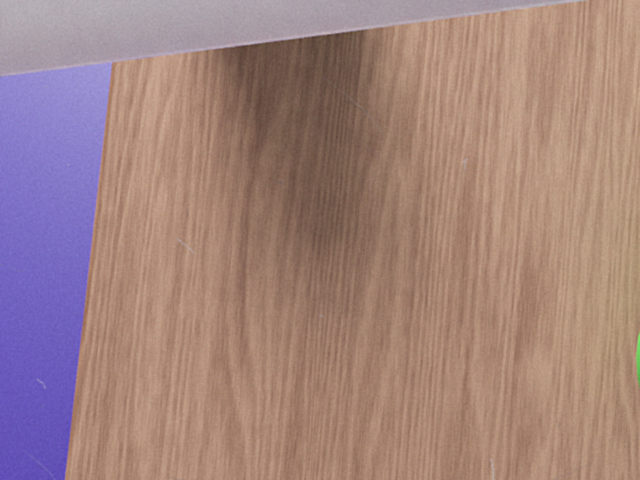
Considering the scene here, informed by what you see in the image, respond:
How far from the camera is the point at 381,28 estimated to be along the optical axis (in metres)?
1.110

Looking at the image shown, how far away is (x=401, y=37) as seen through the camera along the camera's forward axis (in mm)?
1109

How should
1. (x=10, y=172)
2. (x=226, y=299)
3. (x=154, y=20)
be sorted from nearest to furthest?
(x=154, y=20) < (x=226, y=299) < (x=10, y=172)

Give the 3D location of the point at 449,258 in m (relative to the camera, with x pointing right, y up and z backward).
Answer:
(0.056, -0.008, -1.086)

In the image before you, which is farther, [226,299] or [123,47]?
[226,299]

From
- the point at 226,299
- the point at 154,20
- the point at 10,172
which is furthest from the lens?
the point at 10,172

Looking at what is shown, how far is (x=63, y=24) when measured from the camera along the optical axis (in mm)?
439

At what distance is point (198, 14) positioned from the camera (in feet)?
1.445

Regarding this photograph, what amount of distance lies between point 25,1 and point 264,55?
0.673 metres

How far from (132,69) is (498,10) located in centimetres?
65.9

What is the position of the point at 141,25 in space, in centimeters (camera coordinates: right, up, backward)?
(-3.2, 3.8, -44.2)

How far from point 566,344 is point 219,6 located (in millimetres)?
656

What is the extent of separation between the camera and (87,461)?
42.00 inches

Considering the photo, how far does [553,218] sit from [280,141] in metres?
0.124

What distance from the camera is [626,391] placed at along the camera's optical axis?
1.073 m

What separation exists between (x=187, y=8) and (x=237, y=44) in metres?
0.024

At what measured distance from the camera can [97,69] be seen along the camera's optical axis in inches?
69.40

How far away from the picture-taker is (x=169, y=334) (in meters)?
1.079

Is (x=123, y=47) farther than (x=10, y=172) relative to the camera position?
No

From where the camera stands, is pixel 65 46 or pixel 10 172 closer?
pixel 65 46

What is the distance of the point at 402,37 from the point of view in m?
1.109

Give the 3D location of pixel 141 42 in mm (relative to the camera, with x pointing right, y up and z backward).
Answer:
(-32, 35, -448)
